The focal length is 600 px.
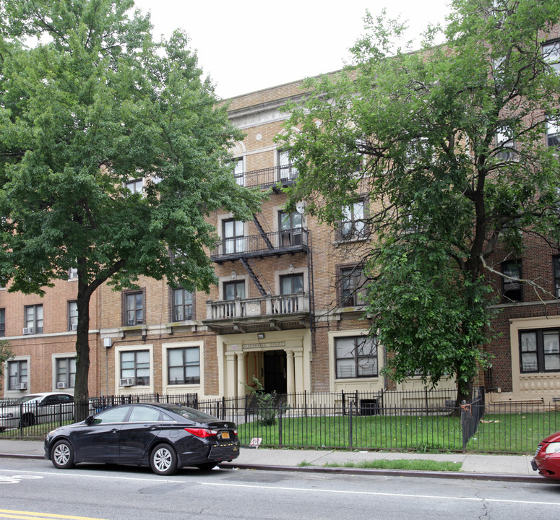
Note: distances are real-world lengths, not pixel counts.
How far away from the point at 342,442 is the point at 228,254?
570 inches

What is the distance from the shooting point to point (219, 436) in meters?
12.5

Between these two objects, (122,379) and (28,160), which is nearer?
(28,160)

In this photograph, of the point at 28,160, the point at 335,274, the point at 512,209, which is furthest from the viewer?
the point at 335,274

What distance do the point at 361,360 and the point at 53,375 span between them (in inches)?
706

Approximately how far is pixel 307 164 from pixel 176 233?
651cm

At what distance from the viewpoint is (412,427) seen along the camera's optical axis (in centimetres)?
1819

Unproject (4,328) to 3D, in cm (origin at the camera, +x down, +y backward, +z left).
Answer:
(410, -3584, 1651)

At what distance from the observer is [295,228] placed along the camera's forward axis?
2711 centimetres

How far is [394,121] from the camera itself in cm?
1781

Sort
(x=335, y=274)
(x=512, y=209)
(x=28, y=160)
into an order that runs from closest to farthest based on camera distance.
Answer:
(x=28, y=160) < (x=512, y=209) < (x=335, y=274)

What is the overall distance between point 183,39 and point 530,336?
17221mm

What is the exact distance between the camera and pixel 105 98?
57.6 feet

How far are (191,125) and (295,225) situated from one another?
10.3 meters

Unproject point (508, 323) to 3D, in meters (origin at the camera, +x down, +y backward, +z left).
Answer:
(2.53, -23.64, -9.03)

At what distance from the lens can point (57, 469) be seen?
13.4 metres

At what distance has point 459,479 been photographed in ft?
38.0

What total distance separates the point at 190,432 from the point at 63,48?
14.5 metres

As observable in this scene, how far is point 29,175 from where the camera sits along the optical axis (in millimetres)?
16625

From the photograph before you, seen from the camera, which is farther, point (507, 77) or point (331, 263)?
point (331, 263)

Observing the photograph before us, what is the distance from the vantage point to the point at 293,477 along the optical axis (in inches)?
482

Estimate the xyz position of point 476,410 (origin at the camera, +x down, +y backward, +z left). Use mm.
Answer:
(3962, -15719, -5169)

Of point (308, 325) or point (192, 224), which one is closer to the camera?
point (192, 224)
